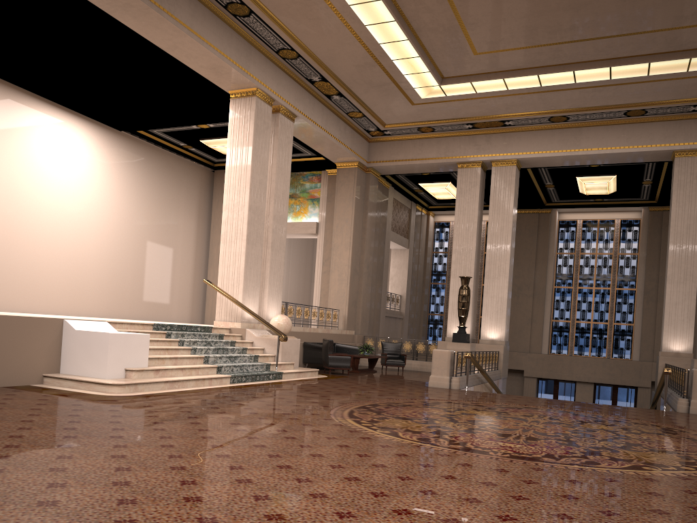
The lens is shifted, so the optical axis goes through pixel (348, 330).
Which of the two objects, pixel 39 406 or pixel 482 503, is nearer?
pixel 482 503

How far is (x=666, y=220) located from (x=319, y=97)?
1377 cm

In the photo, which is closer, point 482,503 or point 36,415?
point 482,503

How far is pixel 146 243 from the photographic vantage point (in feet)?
60.5

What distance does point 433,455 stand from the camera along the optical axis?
17.7 ft

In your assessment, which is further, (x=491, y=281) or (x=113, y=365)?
(x=491, y=281)

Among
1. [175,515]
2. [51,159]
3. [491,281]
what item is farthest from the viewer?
[491,281]

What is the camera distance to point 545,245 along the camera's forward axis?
77.0 feet

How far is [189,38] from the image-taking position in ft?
36.9

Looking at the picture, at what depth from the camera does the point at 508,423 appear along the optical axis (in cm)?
788

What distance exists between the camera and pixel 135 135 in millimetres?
17500

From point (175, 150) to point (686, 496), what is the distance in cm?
1798

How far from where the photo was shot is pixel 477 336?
2504 centimetres

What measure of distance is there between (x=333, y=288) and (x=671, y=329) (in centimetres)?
957

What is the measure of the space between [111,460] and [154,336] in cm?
677

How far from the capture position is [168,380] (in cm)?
904

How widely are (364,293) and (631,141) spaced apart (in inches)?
342

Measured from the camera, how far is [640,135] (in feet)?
52.3

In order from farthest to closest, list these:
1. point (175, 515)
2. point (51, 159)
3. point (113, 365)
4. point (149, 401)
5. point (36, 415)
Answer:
point (51, 159) → point (113, 365) → point (149, 401) → point (36, 415) → point (175, 515)

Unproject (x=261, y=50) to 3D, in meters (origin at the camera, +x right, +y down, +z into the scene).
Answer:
(-1.93, -6.22, 13.34)

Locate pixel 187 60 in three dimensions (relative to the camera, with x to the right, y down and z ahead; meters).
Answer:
(-3.28, -5.50, 12.21)

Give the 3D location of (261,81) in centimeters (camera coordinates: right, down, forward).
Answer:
(-195, -555, 1338)

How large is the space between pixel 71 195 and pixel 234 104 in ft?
17.8
